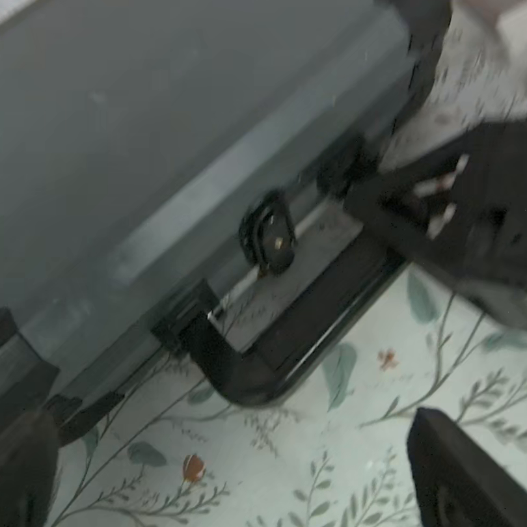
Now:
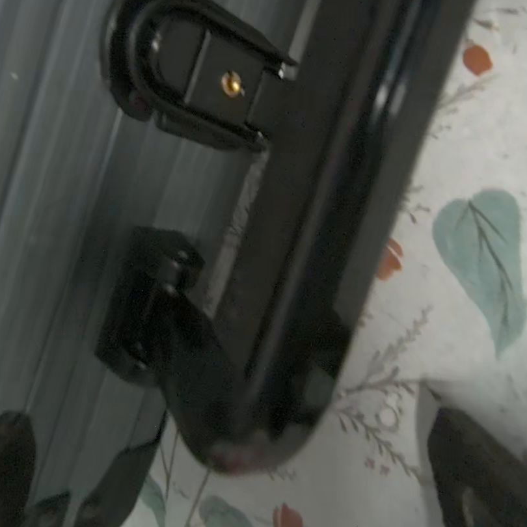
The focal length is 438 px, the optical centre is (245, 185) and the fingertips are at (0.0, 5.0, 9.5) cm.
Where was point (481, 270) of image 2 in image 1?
[334, 374]
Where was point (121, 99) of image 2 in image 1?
[242, 237]
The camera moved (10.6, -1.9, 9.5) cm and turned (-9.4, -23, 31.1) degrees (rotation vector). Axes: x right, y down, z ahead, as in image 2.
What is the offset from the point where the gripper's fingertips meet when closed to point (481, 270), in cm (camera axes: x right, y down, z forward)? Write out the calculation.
Same point in image 1: (334, 374)
Lens distortion: small, but non-square pixels can throw off triangulation
Depth by eye ≈ 9.2 cm
Right of the camera = (x - centre x) · depth / focal length = (481 - 245) · 9.2 / 438 = 5.0 cm
Down from the camera = (y - centre y) · depth / focal length = (270 - 185) · 9.2 / 438 = 1.8 cm
From the fingertips = (right, down, depth) - fingertips = (5.0, 1.8, 9.2) - (0.0, 5.0, 9.5) = (5.0, -3.2, -0.3) cm
If I closed now, would that point be between the fingertips? no
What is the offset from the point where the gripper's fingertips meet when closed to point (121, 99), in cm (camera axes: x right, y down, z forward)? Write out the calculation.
Same point in image 1: (242, 237)
Lens distortion: small
With the camera's turn undone = (242, 237) rotated by (9.4, 23, -31.1) degrees = (429, 112)
Parallax in x = 429 - 121 = 308 px
Pixels from centre = 429 - 245 = 184 px
Depth = (focal length · move right - pixels from centre · move ahead) / parallax = (438 · 10.6 - 184 · 9.5) / 308 = (4642.8 - 1748) / 308 = 2894.8 / 308 = 9.4 cm
Right of the camera ≈ -2.6 cm
Down from the camera ≈ -1.7 cm
From the fingertips = (right, down, depth) - fingertips = (-2.6, -1.7, 9.4) - (0.0, 5.0, 9.5) = (-2.6, -6.7, -0.1) cm
If I closed now, would that point be between the fingertips? no
